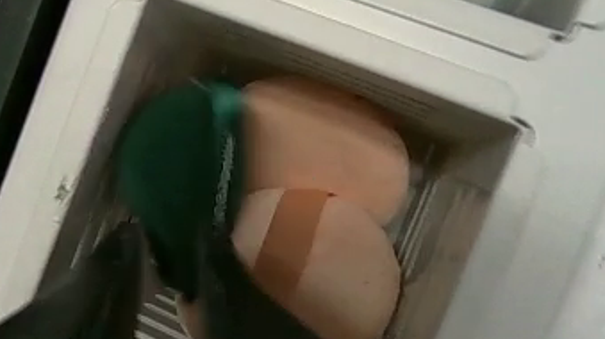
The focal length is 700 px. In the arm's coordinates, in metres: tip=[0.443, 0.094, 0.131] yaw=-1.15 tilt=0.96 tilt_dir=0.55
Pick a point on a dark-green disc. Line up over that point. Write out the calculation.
Dark-green disc: pixel (184, 172)
Going straight down, the gripper lands at: (169, 239)
Offset right in the image: about 0.003 m
Offset up in the image: about 0.015 m
Image right, in the arm's axes = (cos(yaw), sin(yaw)) = (cos(-1.15), sin(-1.15)) = (0.408, -0.913)
Image up, in the arm's axes = (-sin(yaw), cos(yaw)) = (0.913, 0.408)
Move = offset right * image right + offset up * image up = 0.003 * (0.408, -0.913) + 0.015 * (0.913, 0.408) = (0.015, 0.003) m
Goal = tip + move = (0.443, 0.094) + (0.015, 0.003) = (0.458, 0.097) m
Distance to move = sqrt(0.015^2 + 0.003^2) = 0.015 m
Already lined up (within 0.02 m)? 0.015 < 0.02, so yes
